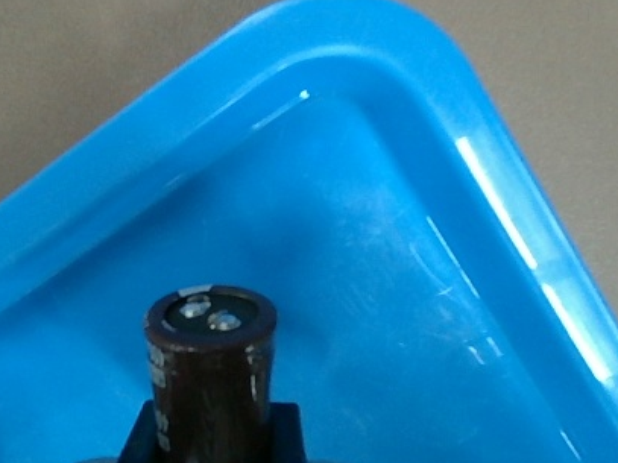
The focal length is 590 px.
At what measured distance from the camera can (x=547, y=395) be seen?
185 mm

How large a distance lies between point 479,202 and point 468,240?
23 mm

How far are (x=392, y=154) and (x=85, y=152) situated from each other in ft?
0.265

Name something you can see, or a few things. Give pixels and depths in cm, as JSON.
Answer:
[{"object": "dark electrolytic capacitor", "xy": [210, 433], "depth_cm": 12.6}]

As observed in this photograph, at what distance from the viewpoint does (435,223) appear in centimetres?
17.2

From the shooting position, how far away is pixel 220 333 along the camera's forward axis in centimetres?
12.5

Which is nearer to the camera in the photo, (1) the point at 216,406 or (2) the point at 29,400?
(1) the point at 216,406

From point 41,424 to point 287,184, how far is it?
114 millimetres

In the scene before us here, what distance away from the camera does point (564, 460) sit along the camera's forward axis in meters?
0.197

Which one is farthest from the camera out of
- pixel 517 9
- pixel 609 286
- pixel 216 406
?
pixel 609 286

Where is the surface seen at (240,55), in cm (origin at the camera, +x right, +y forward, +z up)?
(-1.5, 12.7, 3.8)

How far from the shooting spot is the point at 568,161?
171 mm

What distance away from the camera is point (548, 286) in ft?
0.482

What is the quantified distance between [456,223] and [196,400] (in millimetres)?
85

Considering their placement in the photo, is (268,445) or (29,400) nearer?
(268,445)

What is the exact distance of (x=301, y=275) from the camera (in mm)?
175

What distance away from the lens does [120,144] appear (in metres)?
0.132

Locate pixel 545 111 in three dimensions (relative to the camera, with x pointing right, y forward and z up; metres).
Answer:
(0.064, 0.167, 0.033)
